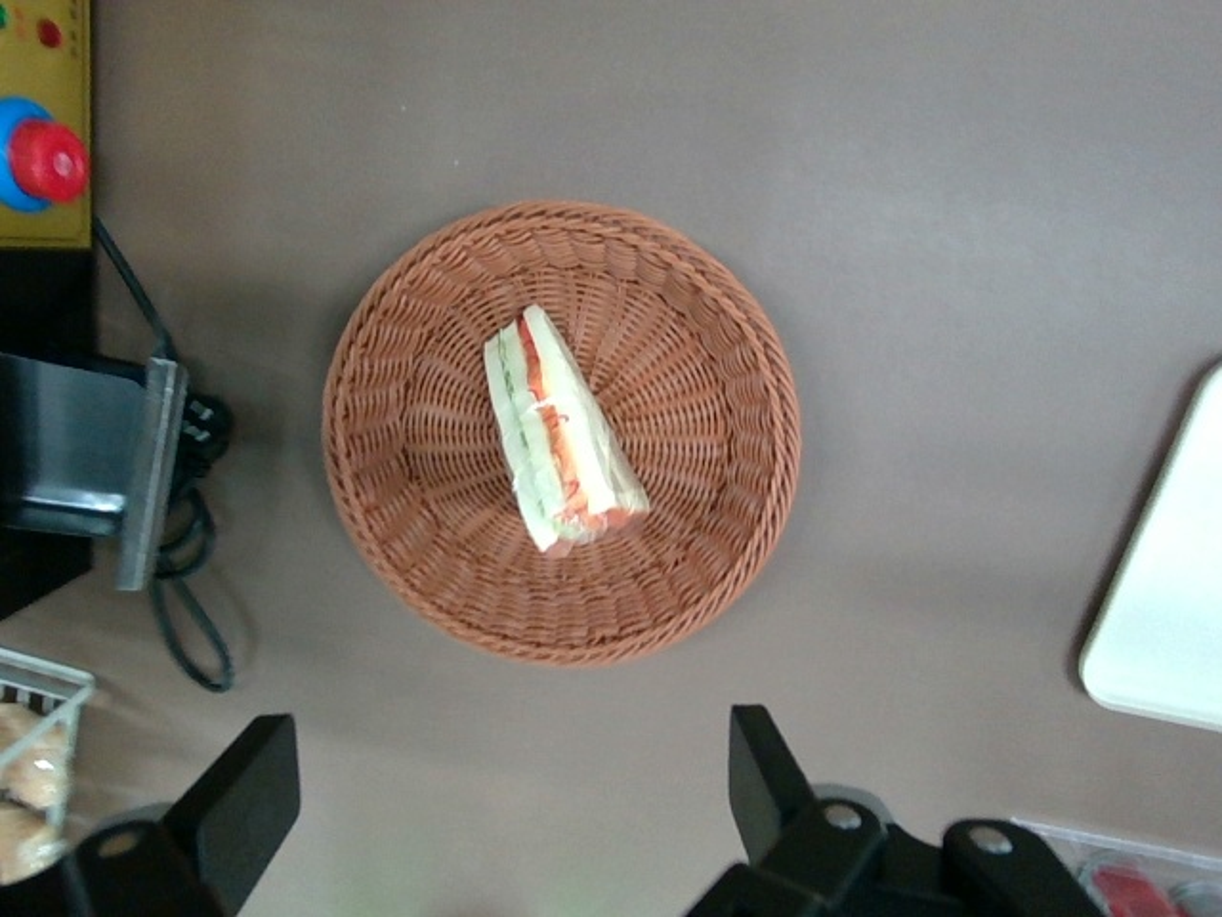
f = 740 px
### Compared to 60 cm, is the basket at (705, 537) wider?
No

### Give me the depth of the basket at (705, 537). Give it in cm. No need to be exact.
50 cm

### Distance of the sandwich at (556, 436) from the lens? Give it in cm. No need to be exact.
40 cm

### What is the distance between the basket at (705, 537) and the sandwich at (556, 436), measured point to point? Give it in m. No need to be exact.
0.15 m

